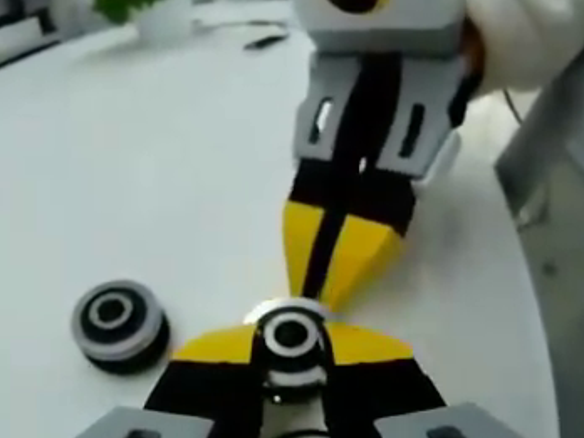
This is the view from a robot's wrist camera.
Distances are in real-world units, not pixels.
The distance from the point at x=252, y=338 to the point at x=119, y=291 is 0.074m.
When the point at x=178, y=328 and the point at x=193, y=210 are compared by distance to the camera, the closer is the point at x=178, y=328.
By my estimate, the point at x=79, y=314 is 0.131m from the camera.
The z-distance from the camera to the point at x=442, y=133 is 0.136m.
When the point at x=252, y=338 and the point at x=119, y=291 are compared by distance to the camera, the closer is the point at x=252, y=338.
